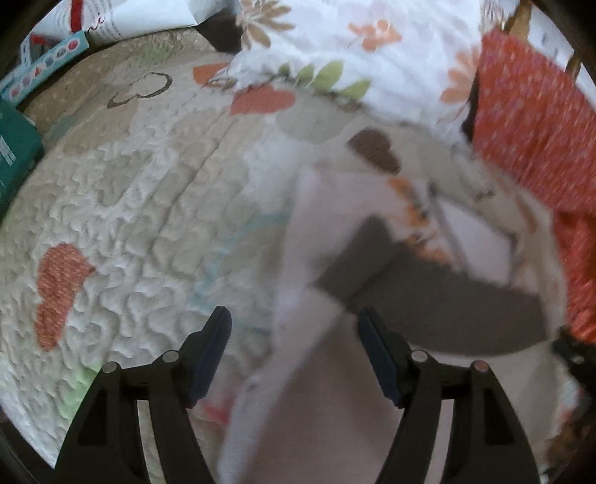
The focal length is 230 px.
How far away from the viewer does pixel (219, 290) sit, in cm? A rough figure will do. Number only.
15
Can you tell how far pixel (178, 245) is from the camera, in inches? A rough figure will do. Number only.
6
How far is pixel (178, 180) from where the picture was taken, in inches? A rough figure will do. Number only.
7
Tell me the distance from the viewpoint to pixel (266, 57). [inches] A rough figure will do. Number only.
10
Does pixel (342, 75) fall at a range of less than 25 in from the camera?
Yes
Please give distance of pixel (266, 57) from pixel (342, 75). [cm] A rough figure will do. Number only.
11
